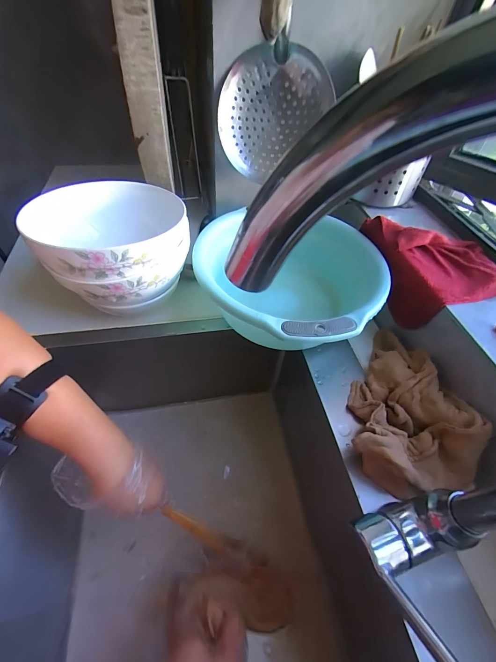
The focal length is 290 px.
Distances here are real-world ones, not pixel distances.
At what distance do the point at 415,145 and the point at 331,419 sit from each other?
1.075 feet

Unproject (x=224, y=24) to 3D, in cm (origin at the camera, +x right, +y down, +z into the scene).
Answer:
(-3.7, -48.4, 46.3)

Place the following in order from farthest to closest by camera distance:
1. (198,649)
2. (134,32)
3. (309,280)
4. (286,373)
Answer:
(286,373) → (309,280) → (134,32) → (198,649)

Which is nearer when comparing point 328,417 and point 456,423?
point 456,423

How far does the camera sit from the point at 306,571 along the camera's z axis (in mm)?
408

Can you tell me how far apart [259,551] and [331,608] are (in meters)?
0.109

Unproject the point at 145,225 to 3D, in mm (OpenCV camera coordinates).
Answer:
(-142, -146, 407)

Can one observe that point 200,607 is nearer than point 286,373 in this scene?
Yes

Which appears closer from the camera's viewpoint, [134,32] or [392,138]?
[392,138]

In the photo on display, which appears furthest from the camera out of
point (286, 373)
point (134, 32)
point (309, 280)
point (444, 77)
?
point (286, 373)

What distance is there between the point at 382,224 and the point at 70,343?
464 mm

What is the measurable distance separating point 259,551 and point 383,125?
508 millimetres

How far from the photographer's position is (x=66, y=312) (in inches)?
17.56

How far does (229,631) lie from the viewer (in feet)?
0.981

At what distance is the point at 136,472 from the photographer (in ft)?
1.009

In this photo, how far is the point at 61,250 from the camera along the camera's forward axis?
10.94 inches

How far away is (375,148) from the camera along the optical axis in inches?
3.11

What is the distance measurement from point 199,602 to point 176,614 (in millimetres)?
26

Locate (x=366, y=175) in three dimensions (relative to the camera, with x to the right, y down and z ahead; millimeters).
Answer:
(34, -44, 83)

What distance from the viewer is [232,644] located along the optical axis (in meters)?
0.291

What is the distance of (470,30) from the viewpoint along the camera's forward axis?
0.060 metres

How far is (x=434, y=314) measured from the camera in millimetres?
356

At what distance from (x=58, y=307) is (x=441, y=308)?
1.716ft
